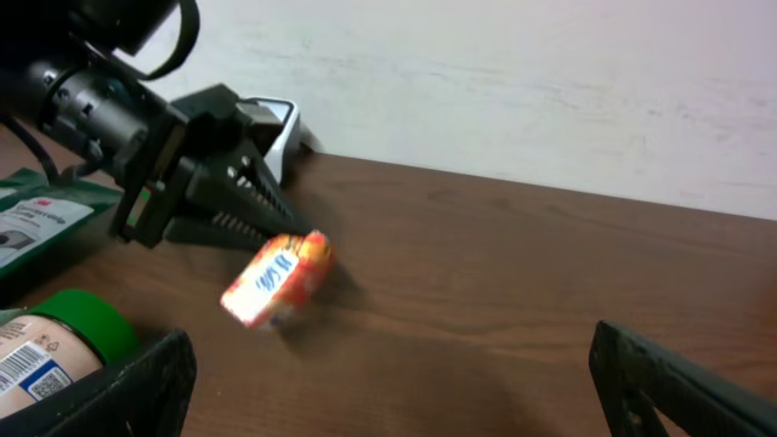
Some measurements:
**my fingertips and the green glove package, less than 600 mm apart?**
Yes

